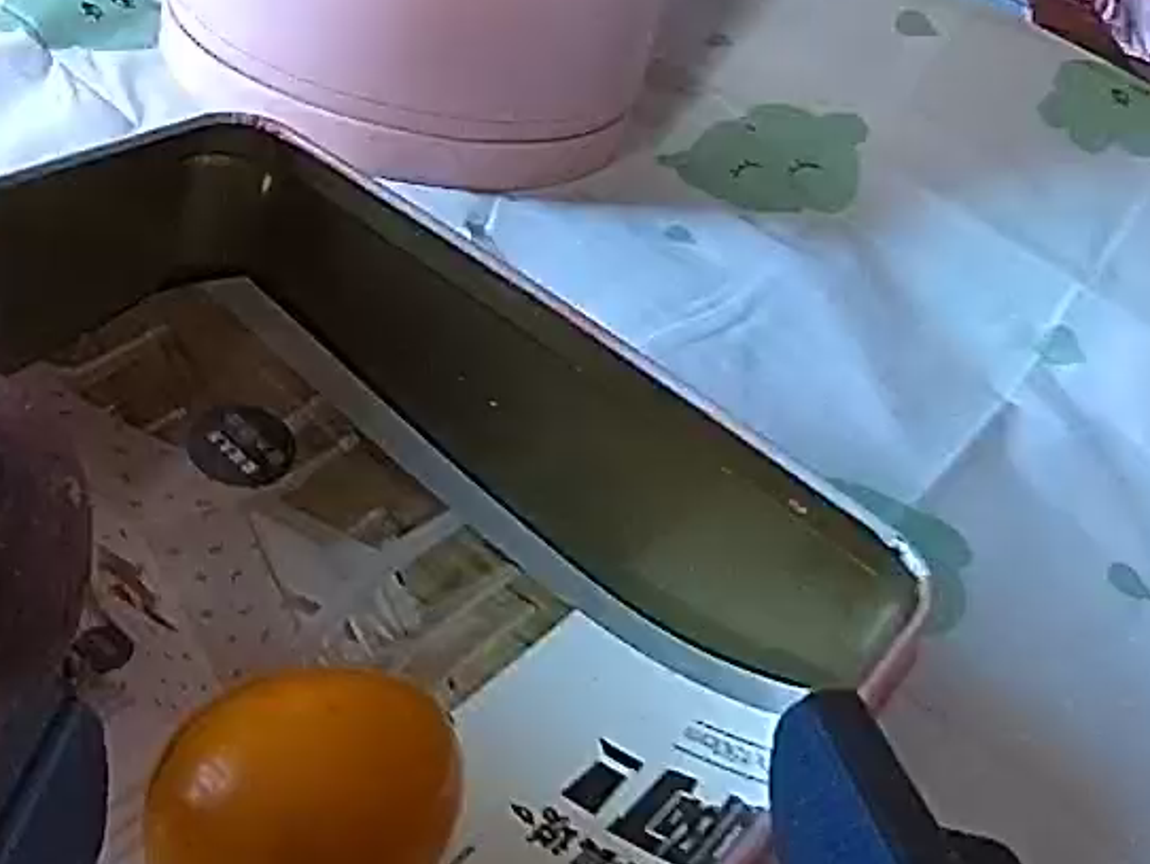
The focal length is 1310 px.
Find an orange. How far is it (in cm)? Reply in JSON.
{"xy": [302, 814], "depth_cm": 13.7}
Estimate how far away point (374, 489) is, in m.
0.23
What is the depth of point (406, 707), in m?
0.15
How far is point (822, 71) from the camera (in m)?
0.38
